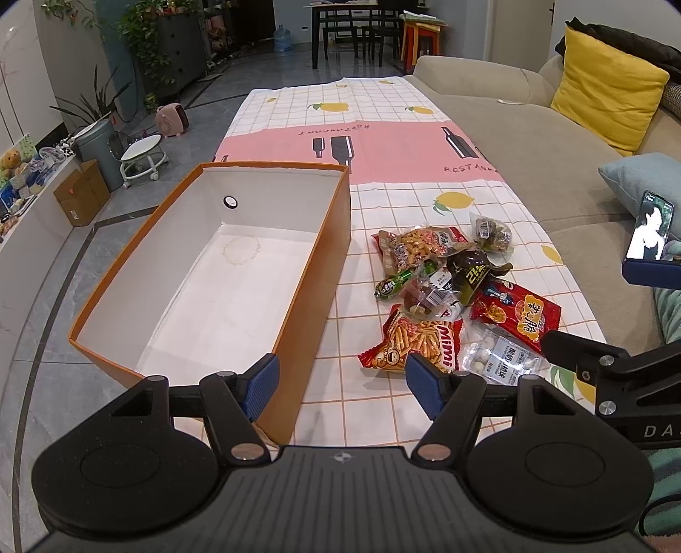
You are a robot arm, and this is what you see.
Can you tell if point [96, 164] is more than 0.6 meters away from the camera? yes
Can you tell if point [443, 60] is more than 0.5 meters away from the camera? yes
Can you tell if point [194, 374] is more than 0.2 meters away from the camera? yes
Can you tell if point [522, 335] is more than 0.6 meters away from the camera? no
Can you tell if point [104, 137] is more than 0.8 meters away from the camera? yes
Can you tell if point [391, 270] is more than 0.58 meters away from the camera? no
